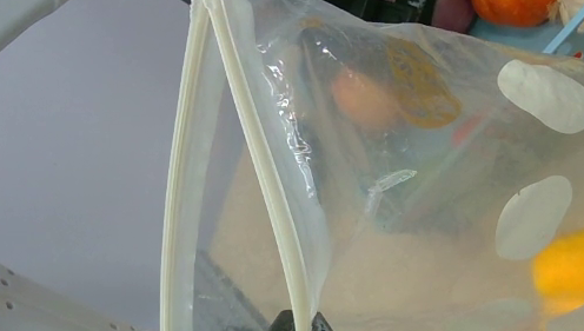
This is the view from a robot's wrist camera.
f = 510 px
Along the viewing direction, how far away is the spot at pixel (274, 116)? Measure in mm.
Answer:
125
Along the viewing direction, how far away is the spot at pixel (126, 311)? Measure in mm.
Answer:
731
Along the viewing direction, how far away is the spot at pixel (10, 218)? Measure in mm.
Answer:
626
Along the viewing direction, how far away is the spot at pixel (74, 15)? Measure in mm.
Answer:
604
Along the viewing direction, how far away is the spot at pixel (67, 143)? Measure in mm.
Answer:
635
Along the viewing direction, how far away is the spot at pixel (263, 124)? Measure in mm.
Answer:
122
